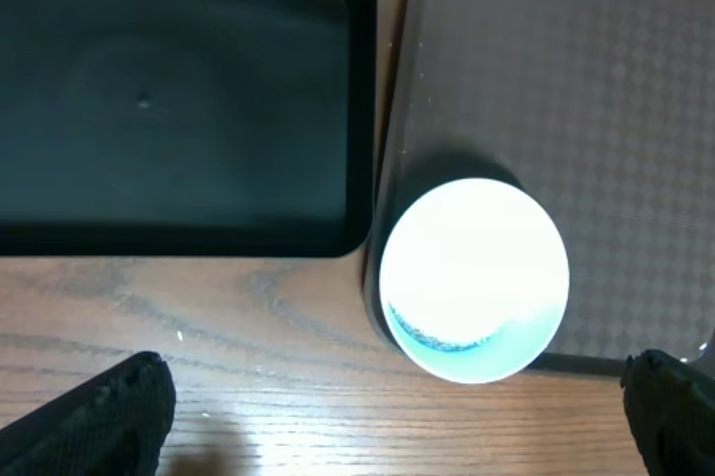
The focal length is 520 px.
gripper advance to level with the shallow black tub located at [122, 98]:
22.9 cm
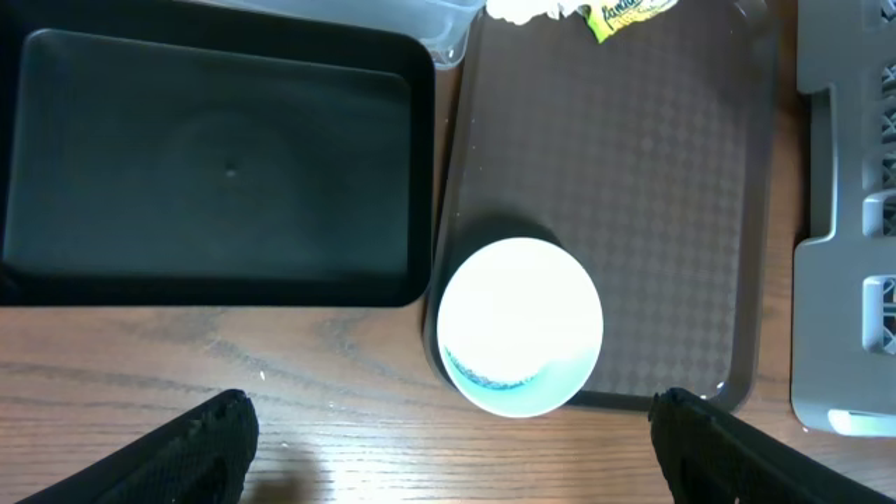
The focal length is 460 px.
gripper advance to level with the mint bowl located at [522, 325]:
21.3 cm
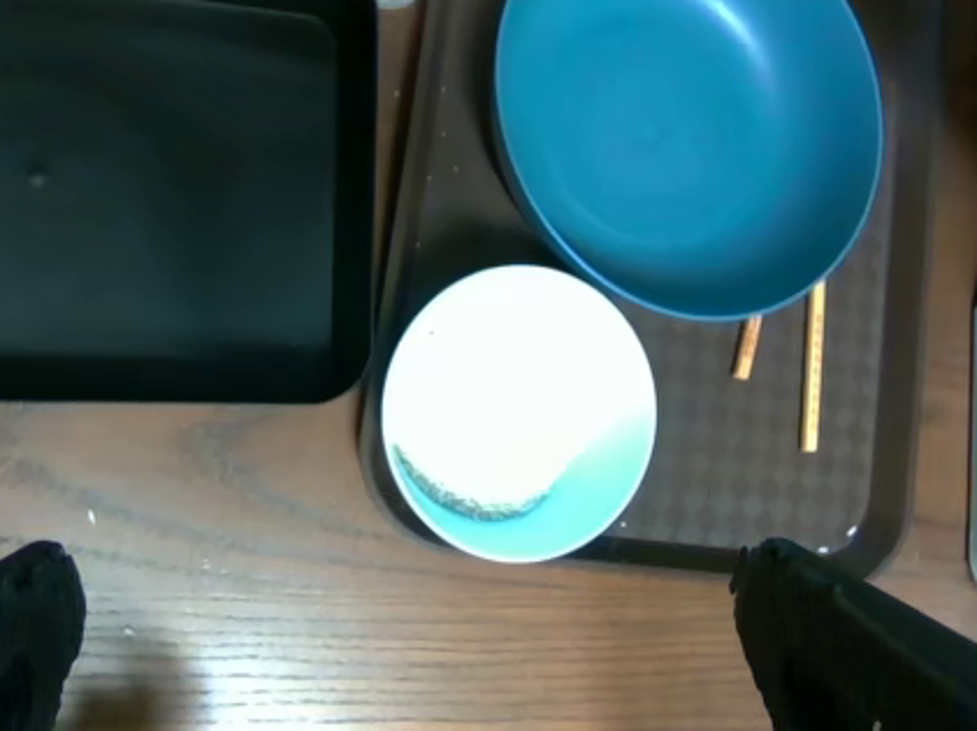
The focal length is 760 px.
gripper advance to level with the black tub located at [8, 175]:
22.8 cm
